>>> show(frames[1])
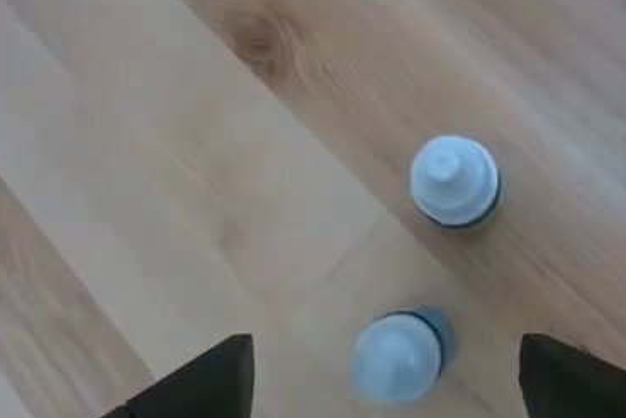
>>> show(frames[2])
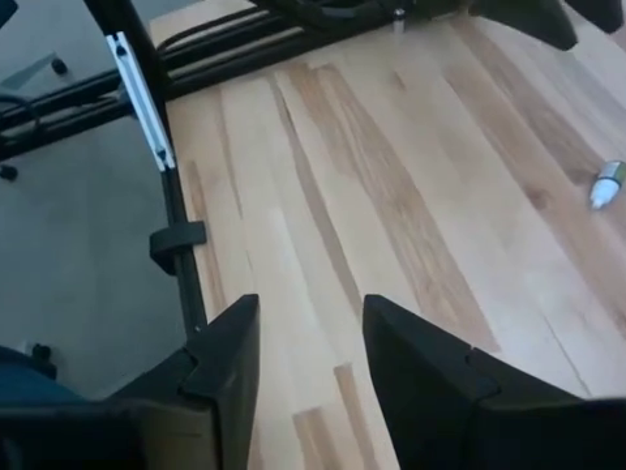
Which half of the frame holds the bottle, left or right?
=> right
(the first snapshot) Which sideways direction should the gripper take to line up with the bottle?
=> right
